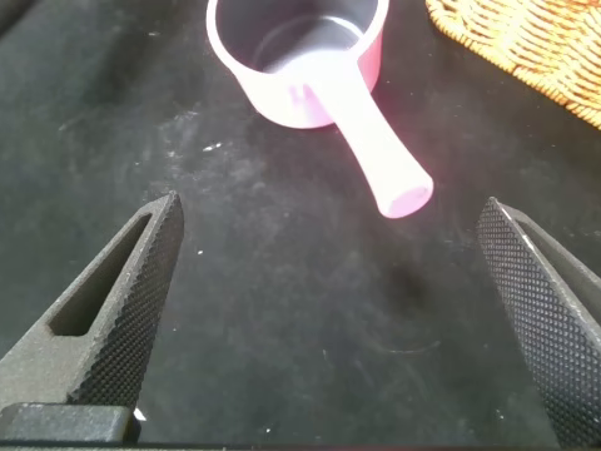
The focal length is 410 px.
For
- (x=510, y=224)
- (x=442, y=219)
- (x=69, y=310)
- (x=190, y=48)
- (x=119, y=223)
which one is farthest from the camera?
(x=190, y=48)

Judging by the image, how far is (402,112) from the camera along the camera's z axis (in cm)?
22.6

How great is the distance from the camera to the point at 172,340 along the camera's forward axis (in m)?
0.214

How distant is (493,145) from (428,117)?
0.037 m

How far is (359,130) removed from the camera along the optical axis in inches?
6.46

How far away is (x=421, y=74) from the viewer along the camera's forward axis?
229 millimetres

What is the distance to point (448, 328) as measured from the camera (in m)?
0.192

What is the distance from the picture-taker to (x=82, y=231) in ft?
0.794

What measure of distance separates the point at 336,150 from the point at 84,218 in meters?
0.155

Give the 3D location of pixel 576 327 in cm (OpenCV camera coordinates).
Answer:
(5.7, 2.1, 8.2)

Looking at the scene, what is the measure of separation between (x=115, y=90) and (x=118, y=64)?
0.020 metres

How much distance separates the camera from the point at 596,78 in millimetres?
184

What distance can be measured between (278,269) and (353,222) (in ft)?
0.153

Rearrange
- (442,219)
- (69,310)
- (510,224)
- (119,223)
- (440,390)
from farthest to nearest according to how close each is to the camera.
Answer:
(119,223)
(442,219)
(440,390)
(510,224)
(69,310)

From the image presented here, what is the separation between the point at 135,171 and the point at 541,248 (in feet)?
0.717

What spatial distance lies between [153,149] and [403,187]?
164mm

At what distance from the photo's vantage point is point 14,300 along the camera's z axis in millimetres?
239

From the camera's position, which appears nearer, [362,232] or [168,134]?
[362,232]

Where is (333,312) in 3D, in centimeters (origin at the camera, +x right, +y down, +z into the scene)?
(1.7, 4.3, 20.3)

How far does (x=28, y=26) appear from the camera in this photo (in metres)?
0.295

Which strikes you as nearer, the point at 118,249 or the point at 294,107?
the point at 118,249

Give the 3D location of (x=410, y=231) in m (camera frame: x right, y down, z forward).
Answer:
(0.056, 0.003, 0.208)

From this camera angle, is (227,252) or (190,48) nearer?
(227,252)
